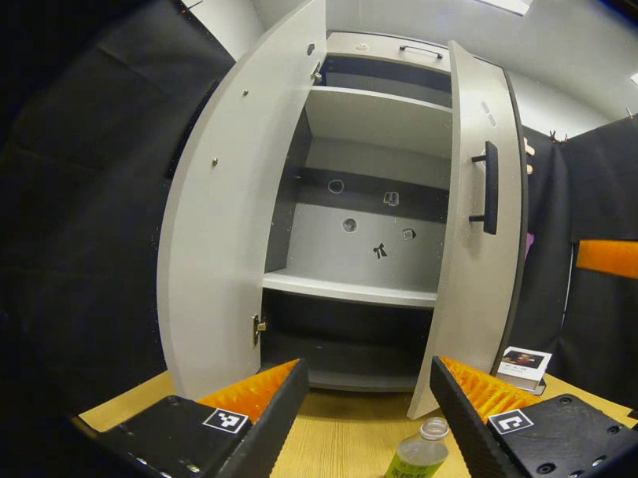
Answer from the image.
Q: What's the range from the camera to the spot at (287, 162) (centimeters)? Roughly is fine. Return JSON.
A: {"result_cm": 51}
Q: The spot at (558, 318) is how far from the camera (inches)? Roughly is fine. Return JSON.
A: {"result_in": 32}
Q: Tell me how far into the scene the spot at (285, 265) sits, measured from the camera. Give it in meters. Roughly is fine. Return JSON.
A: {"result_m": 0.68}
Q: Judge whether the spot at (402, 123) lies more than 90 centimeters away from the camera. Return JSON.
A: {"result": false}
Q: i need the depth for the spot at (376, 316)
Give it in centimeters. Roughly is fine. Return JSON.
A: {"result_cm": 64}
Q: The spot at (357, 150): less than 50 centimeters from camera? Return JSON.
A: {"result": false}
